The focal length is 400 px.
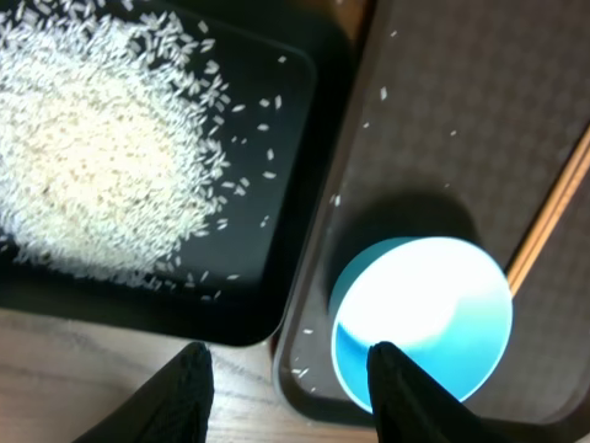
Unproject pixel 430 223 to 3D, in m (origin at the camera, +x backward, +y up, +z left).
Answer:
(-0.282, -0.001, -0.095)

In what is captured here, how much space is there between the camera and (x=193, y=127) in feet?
0.771

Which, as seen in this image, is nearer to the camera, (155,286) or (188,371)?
(188,371)

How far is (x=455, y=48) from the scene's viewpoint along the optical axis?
260 mm

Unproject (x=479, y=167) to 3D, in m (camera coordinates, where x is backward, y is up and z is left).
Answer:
(-0.282, 0.037, -0.129)

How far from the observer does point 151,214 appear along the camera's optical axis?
23.9cm

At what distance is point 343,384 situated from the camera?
0.788 ft

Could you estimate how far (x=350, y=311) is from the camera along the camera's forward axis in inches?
11.07

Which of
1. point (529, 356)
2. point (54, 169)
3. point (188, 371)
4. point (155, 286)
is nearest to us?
point (188, 371)

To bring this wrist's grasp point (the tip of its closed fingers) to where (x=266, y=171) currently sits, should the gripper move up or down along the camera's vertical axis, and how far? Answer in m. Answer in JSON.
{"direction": "up", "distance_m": 0.065}

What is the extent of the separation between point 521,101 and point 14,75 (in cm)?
31.6

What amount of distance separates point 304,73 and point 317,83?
0.010m

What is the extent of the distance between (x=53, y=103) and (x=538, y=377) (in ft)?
1.333

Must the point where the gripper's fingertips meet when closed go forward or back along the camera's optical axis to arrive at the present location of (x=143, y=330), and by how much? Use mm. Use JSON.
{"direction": "forward", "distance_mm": 127}

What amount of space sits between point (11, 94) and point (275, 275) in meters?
0.181

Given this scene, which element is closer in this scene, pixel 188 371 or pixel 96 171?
pixel 188 371

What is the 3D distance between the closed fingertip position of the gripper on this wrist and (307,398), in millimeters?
217

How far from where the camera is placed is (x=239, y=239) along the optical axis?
25.5 cm

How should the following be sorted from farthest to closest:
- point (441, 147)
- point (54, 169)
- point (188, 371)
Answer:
1. point (441, 147)
2. point (54, 169)
3. point (188, 371)

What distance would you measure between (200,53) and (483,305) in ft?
0.796

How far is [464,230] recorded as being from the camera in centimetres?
28.9

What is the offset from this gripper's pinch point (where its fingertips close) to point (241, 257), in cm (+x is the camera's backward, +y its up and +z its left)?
(-16.3, 1.0, 3.2)

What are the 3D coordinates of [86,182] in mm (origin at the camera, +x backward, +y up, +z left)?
(-226, 22, 120)

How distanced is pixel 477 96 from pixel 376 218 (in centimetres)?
10.6

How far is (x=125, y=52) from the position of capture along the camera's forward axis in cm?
21.9

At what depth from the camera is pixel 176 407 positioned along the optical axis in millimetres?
67

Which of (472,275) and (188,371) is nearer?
(188,371)
